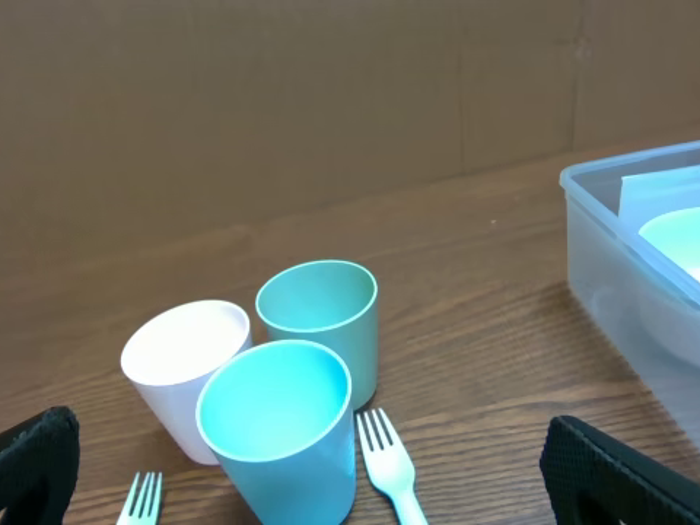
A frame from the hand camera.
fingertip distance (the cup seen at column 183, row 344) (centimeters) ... 22.3
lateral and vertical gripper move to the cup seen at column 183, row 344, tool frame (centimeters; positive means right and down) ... [-8.4, 10.7]
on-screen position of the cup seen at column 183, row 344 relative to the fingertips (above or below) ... above
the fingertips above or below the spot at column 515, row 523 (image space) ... above
